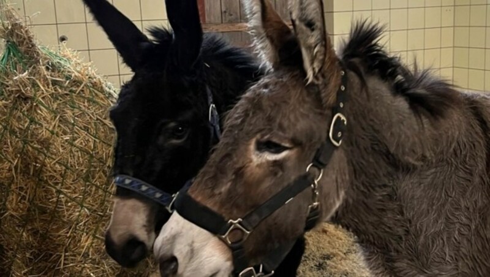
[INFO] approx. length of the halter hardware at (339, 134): 0.06 m
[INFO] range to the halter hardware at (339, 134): 1.51 m
